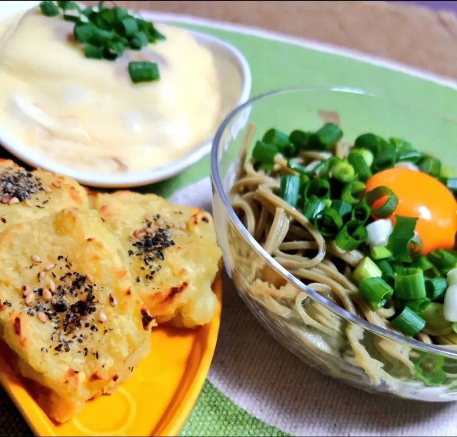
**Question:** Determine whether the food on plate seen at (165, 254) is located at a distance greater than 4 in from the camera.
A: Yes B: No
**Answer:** A

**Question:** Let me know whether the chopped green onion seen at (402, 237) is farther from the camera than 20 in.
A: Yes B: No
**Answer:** B

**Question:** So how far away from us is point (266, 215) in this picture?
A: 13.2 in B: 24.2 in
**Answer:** A

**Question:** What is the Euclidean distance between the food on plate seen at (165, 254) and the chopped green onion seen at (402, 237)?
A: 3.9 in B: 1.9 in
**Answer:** A

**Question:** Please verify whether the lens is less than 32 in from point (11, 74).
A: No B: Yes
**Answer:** B

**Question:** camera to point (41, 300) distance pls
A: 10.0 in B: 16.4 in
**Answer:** A

